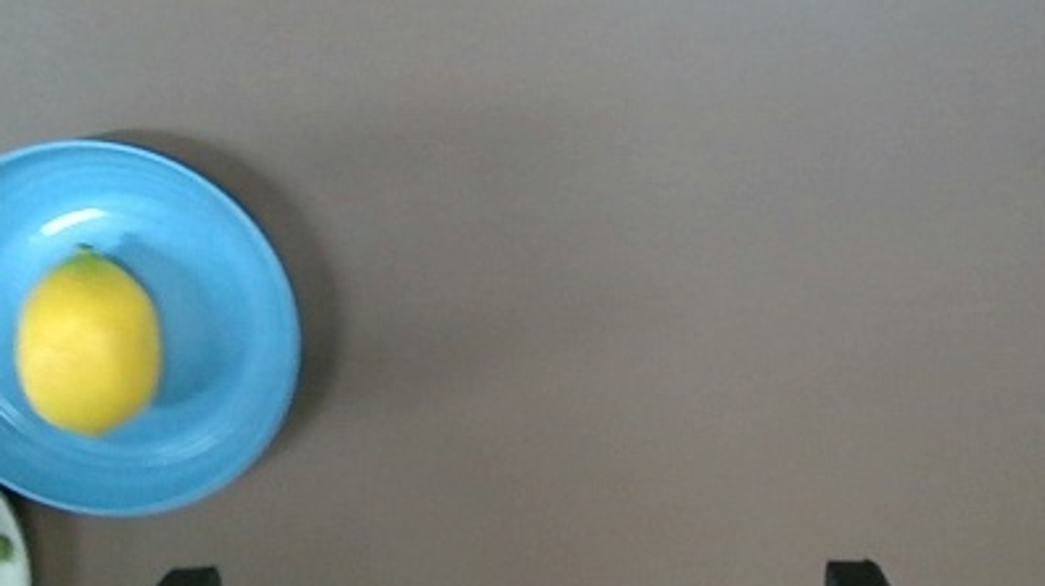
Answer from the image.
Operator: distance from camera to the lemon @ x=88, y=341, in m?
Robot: 0.472
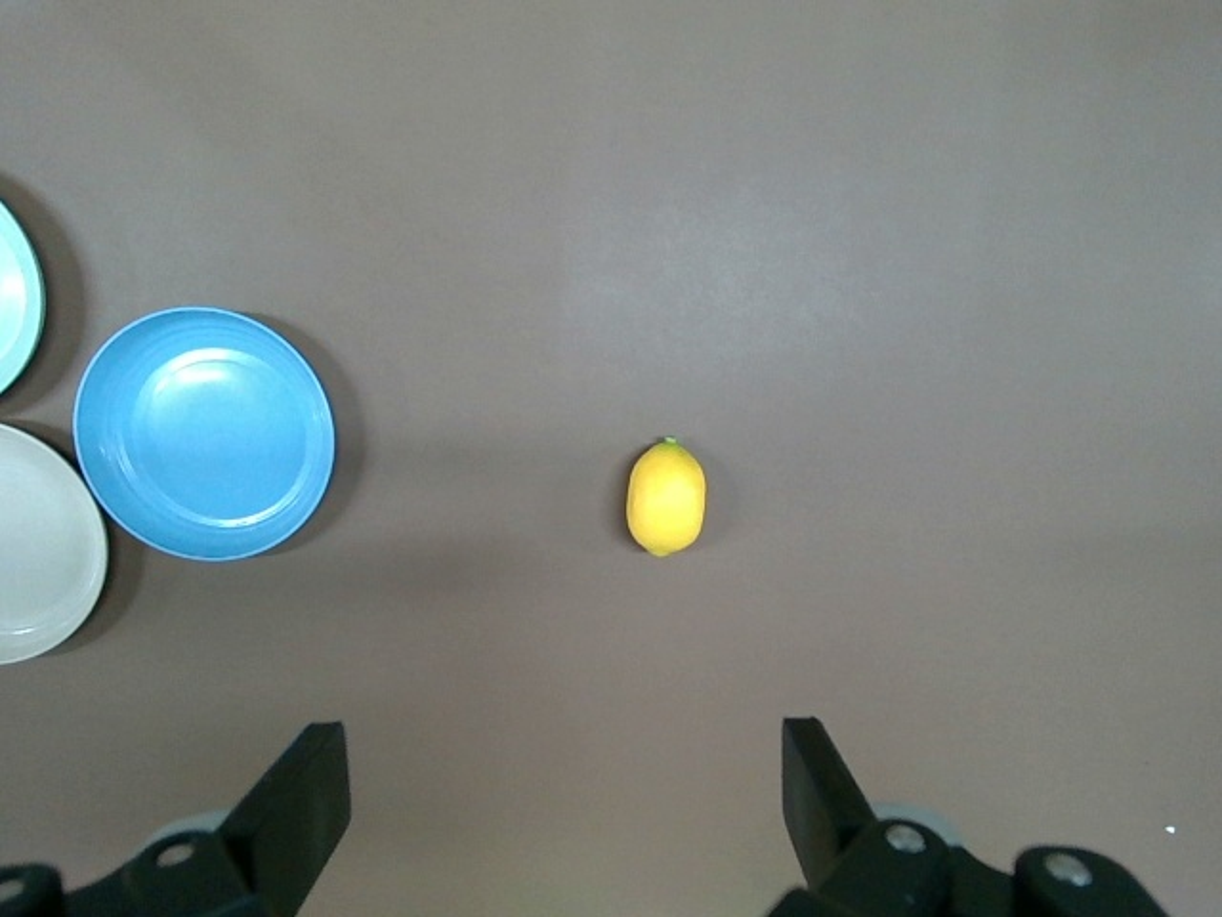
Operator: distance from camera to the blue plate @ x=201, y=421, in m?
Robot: 0.581
